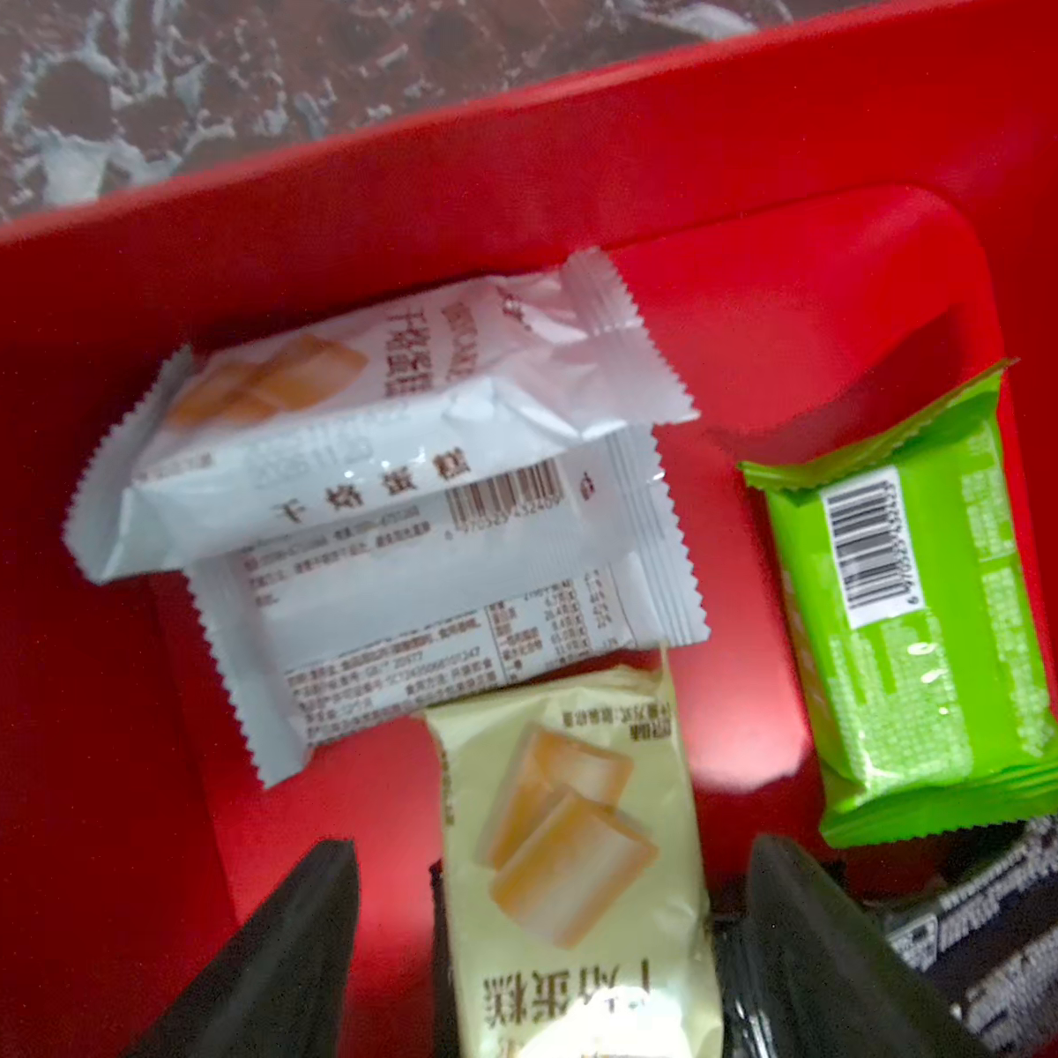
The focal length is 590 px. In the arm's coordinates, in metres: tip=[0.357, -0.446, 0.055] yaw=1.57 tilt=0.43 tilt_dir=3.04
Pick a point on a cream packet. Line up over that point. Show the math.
Cream packet: pixel (586, 971)
Where the gripper would land: (549, 836)
Error right in the image ≈ 0.006 m
Error up in the image ≈ -0.020 m
Image right, in the arm's axes = (cos(yaw), sin(yaw)) = (cos(1.57), sin(1.57)) = (0.001, 1.000)
Image up, in the arm's axes = (-sin(yaw), cos(yaw)) = (-1.000, 0.001)
Move = error right × image right + error up × image up = 0.006 × (0.001, 1.000) + (-0.020) × (-1.000, 0.001) = (0.020, 0.006) m
New position = tip + move = (0.357, -0.446) + (0.020, 0.006) = (0.377, -0.440) m
Length of the move = √(0.020² + 0.006²) = 0.021 m
Lined up before the move (within 0.02 m)? 0.021 ≥ 0.02, so no
